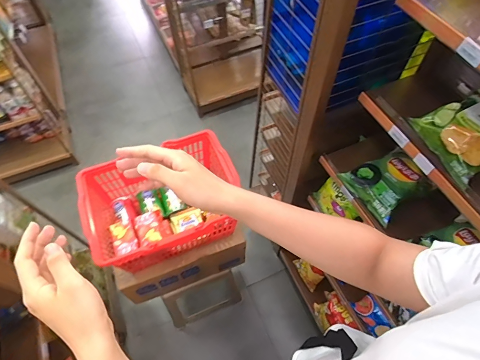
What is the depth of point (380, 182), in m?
0.800
